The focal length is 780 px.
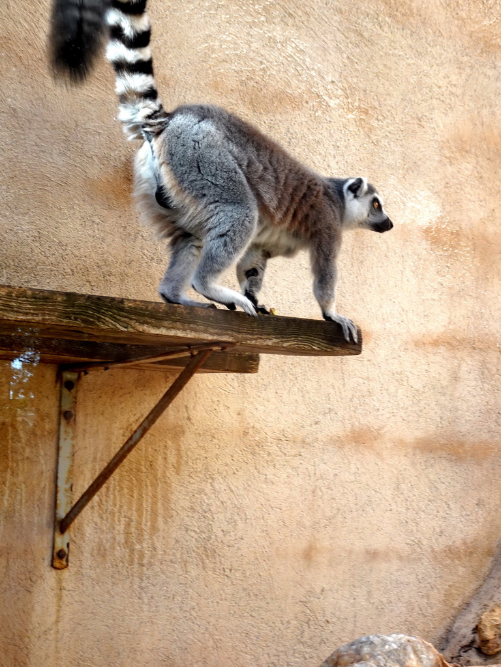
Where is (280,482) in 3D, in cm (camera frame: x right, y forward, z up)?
(15, 384, -73)

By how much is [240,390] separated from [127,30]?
1.74 metres

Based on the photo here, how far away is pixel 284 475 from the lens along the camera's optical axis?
3.86m

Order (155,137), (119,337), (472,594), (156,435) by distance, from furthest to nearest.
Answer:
(472,594) → (156,435) → (155,137) → (119,337)

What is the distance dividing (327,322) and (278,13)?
7.23ft

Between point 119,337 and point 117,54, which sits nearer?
point 119,337

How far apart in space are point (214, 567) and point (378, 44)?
10.0ft

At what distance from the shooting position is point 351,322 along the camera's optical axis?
119 inches

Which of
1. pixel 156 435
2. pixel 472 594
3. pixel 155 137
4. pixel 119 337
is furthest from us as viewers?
pixel 472 594

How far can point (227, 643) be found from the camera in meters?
3.56

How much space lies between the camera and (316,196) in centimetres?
341

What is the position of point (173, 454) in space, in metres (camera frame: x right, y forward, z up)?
(-0.36, 3.62, -0.56)

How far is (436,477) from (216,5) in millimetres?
2806

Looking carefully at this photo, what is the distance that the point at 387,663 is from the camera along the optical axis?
271 cm

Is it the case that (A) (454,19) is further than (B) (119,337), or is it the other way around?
(A) (454,19)

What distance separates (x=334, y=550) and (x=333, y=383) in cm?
84

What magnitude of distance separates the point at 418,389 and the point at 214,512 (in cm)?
139

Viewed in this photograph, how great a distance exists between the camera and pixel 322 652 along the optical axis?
12.4 ft

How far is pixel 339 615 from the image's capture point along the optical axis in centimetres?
385

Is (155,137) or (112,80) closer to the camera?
(155,137)

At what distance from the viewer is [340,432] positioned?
4051 mm

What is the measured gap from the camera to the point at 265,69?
422 centimetres

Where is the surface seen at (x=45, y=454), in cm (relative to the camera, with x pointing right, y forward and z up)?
(-86, 328, -51)
